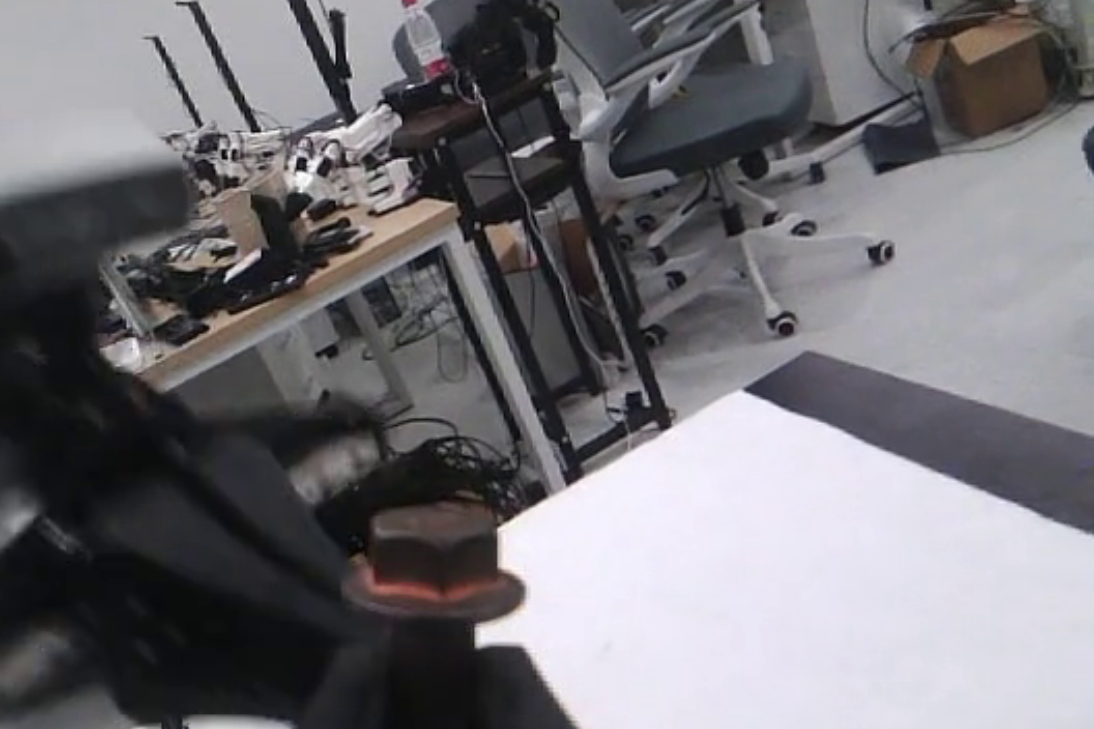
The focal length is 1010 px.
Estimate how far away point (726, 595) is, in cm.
62.8
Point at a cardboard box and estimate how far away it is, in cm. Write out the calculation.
Pixel: (985, 67)
Endpoints: (970, 26), (1001, 127)
Apparent size = √((1001 - 970)² + (127 - 26)²) = 106 px
True size ≈ 31.6 cm
Depth = focal length · true size / apparent size = 1010 · 31.6 / 106 = 301.1 cm
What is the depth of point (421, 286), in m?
3.483
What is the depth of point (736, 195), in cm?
283.0
